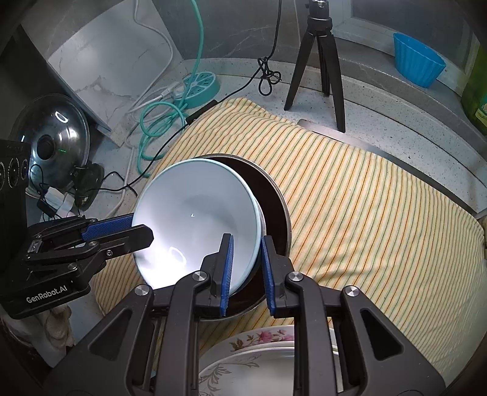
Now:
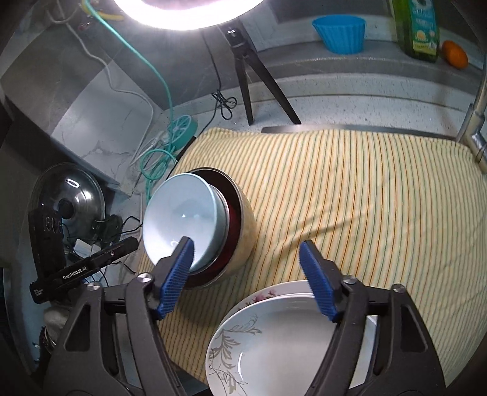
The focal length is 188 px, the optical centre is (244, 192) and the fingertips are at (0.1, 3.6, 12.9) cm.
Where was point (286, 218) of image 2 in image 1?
[315, 247]
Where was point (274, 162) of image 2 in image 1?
[314, 171]
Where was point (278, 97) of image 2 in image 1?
[336, 95]
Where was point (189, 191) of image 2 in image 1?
[216, 184]
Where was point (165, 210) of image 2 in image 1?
[174, 197]
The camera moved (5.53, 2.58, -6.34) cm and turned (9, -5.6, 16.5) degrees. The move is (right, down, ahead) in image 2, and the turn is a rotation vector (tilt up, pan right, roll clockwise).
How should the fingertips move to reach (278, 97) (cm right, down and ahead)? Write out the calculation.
In image 1: (336, 95)
Lens distortion: too large to triangulate
Depth by eye ≈ 29.4 cm
Right of the camera ≈ 5.9 cm
Down from the camera ≈ -16.5 cm
From the fingertips = (right, down, depth) - fingertips = (5.9, -16.5, 29.4) - (0.1, 3.6, 12.9) = (5.8, -20.1, 16.5) cm
Would the fingertips close on that exact spot? no
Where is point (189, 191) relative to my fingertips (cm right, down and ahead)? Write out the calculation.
In image 1: (216, 184)
Lens distortion: small
Without the rotation = (216, 184) rotated by (-9, 5.6, -16.5) degrees = (237, 219)
Disparity in x = 237 - 189 = 48 px
Pixels from centre = 237 - 244 = -7 px
Depth = (focal length * move right - pixels from centre * move ahead) / disparity = (188 * 5.53 - (-7) * (-6.34)) / 48 = (1039.64 - 44.38) / 48 = 995.26 / 48 = 20.7 cm
Right of the camera = (x - centre x) * depth / focal length = (189 - 244) * 20.7 / 188 = -6.1 cm
Down from the camera = (y - centre y) * depth / focal length = (191 - 192) * 20.7 / 188 = -0.1 cm
From the fingertips = (right, down, depth) - fingertips = (-6.1, -0.1, 20.7) - (0.1, 3.6, 12.9) = (-6.2, -3.7, 7.8) cm
Would the fingertips close on that exact spot? no
